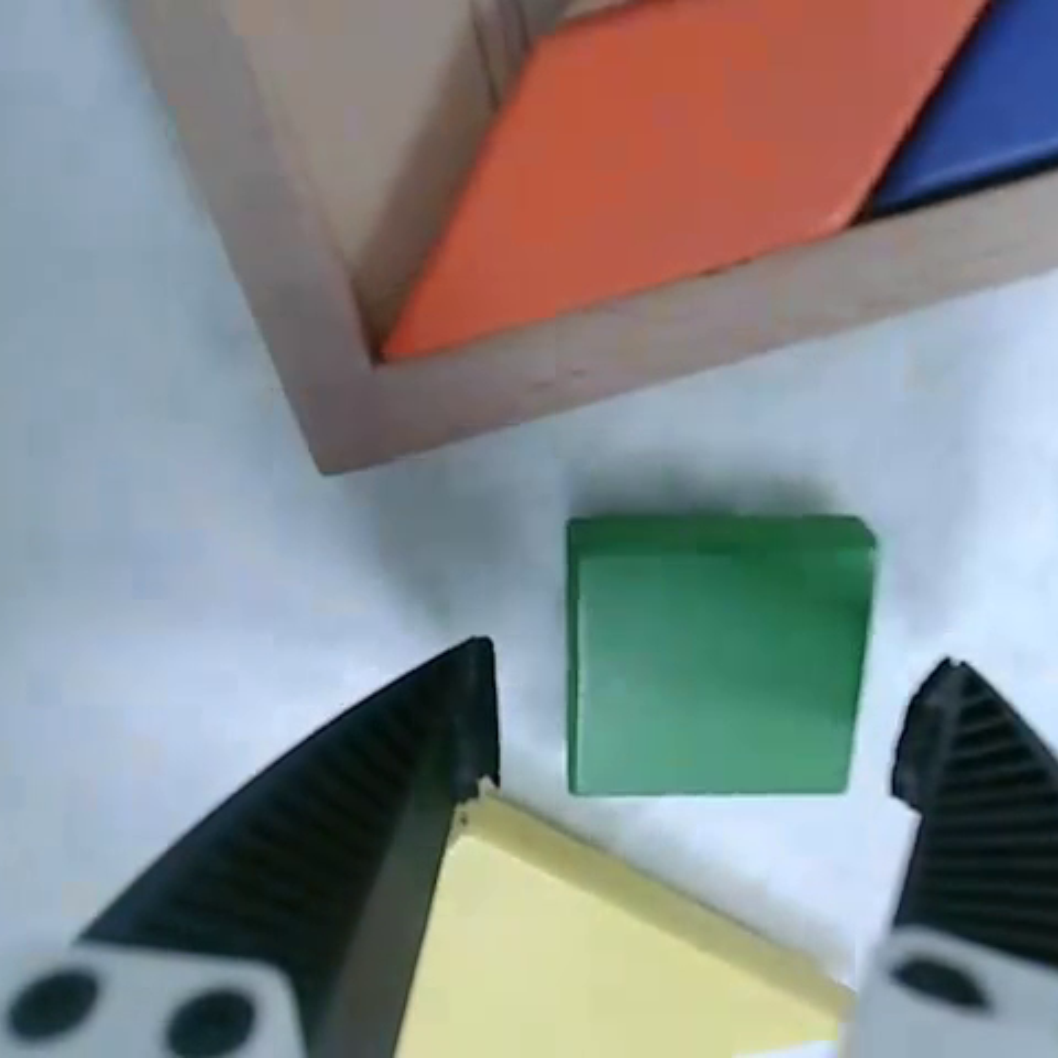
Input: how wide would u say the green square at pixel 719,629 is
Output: roughly 33 millimeters
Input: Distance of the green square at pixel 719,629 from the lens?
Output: roughly 110 millimeters
